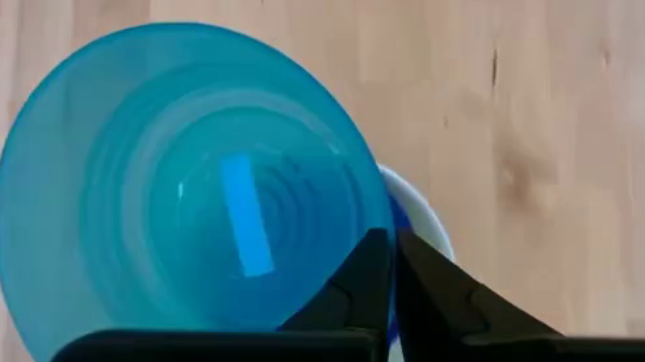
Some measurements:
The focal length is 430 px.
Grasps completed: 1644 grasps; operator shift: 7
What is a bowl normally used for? Holding food
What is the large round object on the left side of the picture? It is a translucent teal-blue plastic bowl.
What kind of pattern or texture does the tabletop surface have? Wood grain
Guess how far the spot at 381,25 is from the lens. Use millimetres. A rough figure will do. The depth of the spot at 381,25 is 295 mm.
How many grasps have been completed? 1644 grasps
